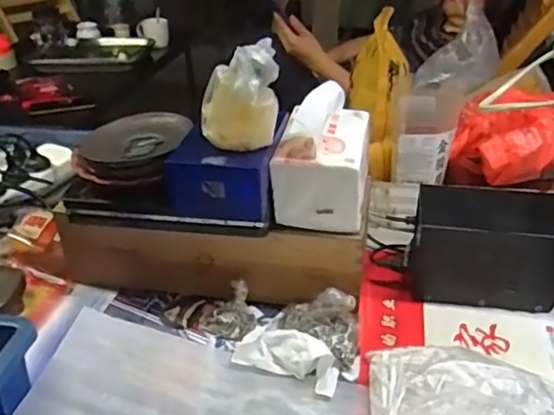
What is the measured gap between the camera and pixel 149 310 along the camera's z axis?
651 millimetres

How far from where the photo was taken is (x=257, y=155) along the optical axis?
21.60 inches

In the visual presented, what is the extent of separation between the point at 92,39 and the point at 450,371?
1.999 metres

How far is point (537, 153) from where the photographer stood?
32.64 inches

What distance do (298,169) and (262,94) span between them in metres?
0.080

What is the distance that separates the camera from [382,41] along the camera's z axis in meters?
0.888

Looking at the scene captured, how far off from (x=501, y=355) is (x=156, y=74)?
65.96 inches

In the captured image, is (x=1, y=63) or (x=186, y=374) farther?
(x=1, y=63)

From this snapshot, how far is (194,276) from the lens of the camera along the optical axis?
0.665 metres

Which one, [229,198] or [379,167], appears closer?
[229,198]

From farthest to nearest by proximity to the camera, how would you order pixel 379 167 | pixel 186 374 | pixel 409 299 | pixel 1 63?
pixel 1 63 > pixel 379 167 > pixel 409 299 > pixel 186 374

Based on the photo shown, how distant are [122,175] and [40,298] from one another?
0.188 m

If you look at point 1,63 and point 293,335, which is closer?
point 293,335

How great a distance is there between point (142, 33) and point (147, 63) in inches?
7.14

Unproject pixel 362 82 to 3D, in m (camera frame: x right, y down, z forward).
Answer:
(0.139, -0.204, 0.935)

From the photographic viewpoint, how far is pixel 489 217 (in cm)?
61.3

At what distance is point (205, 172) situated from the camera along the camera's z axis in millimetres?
546

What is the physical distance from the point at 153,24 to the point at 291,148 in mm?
1720

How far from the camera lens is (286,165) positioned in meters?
0.560

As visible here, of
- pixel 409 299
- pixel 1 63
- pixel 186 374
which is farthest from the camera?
pixel 1 63

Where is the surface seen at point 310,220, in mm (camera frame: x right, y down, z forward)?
(34, 13, 589)

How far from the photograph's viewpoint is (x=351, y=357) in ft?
1.843

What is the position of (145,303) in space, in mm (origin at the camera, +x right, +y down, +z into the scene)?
(-149, 109, 661)
